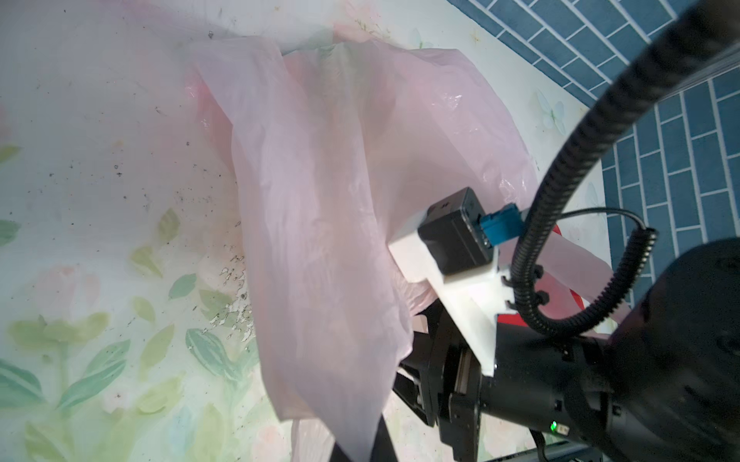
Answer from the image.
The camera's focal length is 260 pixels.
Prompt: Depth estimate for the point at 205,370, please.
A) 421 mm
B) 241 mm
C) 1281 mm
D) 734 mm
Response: B)

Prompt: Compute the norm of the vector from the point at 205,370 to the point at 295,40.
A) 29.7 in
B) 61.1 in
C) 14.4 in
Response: C)

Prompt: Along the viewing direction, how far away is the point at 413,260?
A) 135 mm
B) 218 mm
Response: A)

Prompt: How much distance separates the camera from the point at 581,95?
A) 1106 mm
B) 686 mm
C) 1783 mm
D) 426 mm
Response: B)

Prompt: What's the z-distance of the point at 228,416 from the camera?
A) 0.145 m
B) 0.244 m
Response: B)

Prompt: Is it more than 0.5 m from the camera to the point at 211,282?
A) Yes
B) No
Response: B)

